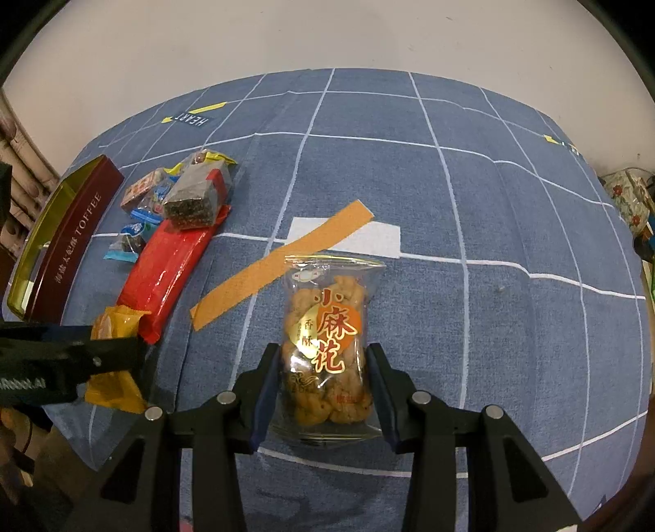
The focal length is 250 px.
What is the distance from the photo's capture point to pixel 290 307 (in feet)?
0.404

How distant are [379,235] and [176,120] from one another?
393 millimetres

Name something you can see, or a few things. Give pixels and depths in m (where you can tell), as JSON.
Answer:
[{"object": "clear twist bag", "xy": [327, 347]}, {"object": "tape strip", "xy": [279, 266], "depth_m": 0.155}]

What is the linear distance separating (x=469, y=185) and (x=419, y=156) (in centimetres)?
5.1

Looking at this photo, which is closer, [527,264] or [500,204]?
[527,264]

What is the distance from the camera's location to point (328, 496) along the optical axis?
96 millimetres

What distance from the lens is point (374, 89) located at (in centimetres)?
26.2

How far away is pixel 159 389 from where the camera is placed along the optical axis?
12.6 cm

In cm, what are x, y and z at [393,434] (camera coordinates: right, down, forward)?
(2.2, 4.7, 6.5)

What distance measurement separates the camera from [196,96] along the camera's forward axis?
1.125 ft

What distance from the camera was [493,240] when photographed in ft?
0.481

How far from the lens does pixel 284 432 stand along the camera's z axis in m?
0.105

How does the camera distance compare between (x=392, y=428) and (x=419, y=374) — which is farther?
(x=419, y=374)

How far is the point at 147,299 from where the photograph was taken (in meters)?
0.141

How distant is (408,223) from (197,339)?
15.6cm

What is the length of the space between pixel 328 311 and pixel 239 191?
13.5 centimetres

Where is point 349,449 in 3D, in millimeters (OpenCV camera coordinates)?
(13, 85, 107)

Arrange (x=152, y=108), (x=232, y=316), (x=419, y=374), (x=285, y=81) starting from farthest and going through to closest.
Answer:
(x=152, y=108)
(x=285, y=81)
(x=232, y=316)
(x=419, y=374)
